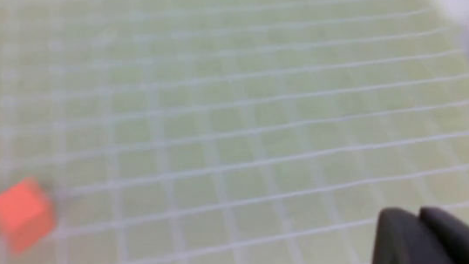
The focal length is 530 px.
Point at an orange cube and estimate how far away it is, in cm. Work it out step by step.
Location: (20, 213)
Endpoints: (7, 190), (38, 239)
Apparent span = sqrt((38 - 7)^2 + (239 - 190)^2) = 58 px
Physical span: about 4.8 cm
Depth = focal length * physical span / apparent span = 530 * 4.8 / 58 = 43.9 cm
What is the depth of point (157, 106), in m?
0.538
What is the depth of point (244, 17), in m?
0.645
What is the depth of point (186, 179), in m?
0.484
